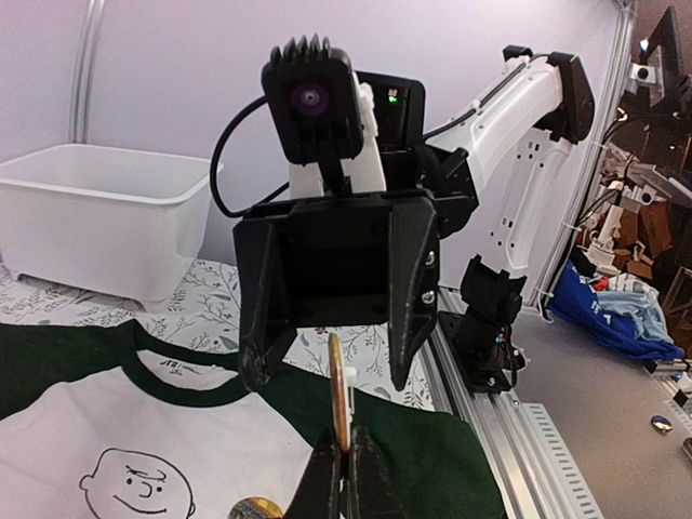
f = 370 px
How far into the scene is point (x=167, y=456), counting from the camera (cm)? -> 26.6 centimeters
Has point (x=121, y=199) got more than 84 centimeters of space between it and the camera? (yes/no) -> No
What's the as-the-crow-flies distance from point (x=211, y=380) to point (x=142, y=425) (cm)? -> 9.6 centimeters
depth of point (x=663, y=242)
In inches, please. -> 119.1 inches
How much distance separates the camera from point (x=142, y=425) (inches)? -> 11.3 inches
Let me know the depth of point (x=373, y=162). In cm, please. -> 19.3 centimeters
